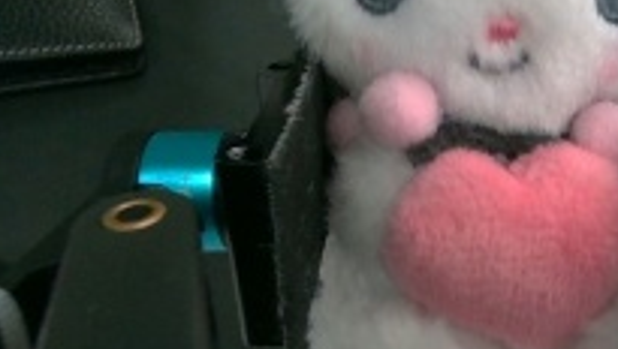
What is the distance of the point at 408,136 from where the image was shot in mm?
92

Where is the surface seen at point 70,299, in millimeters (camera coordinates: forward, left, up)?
(65, 21, -11)

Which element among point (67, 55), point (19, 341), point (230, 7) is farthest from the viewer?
point (230, 7)

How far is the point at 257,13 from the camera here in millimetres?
233

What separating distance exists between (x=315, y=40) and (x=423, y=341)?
0.157ft

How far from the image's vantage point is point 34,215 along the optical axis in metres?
0.201

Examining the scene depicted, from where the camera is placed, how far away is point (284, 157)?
85 millimetres

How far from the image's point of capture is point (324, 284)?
9.4 cm

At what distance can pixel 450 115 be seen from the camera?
0.308ft

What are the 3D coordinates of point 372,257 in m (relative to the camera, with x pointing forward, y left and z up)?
(0.090, -0.009, -0.011)

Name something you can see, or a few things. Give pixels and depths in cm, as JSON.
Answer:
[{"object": "plush toy", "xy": [498, 133], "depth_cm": 9.2}]

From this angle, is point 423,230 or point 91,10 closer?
point 423,230

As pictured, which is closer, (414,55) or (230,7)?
(414,55)

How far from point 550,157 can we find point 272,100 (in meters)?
0.040

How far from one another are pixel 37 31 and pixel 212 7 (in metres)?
0.055

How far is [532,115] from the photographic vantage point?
0.090 metres

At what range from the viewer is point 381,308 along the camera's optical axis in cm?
8.6

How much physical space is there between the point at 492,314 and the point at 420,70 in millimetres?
36
